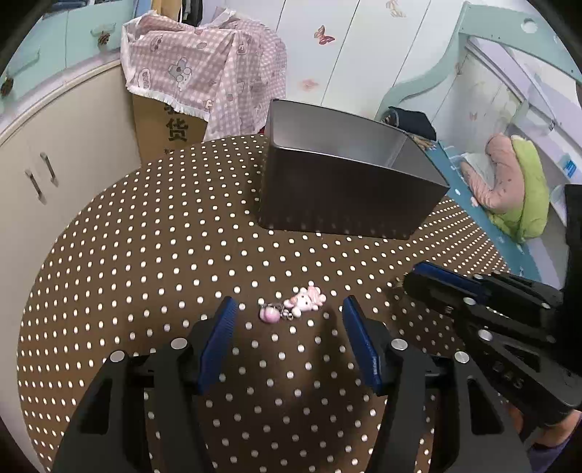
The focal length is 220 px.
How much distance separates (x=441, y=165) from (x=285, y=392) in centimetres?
149.9

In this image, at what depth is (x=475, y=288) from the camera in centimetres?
10.6

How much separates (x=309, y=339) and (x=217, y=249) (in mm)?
85

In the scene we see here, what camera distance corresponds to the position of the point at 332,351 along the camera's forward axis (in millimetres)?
123

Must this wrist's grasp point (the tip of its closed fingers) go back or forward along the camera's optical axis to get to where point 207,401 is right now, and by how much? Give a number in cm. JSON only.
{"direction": "back", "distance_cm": 3.9}

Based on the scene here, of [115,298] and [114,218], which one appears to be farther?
[114,218]

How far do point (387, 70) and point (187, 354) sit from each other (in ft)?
5.28

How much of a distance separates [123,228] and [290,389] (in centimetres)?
16.3

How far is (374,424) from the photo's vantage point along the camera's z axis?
0.10m

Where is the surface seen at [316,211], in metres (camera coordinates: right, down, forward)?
(0.017, -0.023, 0.157)

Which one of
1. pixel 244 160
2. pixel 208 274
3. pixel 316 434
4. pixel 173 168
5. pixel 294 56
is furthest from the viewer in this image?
pixel 294 56

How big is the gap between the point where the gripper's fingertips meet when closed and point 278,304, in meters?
0.008

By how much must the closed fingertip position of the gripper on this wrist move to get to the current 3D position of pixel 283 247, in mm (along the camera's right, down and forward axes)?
(-6, -33, 31)

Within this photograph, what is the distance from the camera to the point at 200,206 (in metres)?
0.17

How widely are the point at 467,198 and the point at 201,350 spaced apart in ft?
4.56

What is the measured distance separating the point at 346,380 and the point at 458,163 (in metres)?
1.66

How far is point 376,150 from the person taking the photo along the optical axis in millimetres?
215

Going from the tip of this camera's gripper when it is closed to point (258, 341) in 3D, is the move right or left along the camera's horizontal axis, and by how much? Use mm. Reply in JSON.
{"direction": "left", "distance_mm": 19}

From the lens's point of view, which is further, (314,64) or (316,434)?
(314,64)

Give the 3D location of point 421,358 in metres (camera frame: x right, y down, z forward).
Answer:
(0.046, 0.041, 0.064)

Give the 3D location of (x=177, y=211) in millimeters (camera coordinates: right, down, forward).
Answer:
(-90, -26, 160)

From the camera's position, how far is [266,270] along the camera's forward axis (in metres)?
0.15

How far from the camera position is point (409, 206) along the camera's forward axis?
0.16 m

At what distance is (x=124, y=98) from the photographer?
54.3 cm

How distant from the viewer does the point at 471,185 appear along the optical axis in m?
1.04

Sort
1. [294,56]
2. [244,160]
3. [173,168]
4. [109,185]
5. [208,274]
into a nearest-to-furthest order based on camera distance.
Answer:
[208,274] → [173,168] → [244,160] → [109,185] → [294,56]
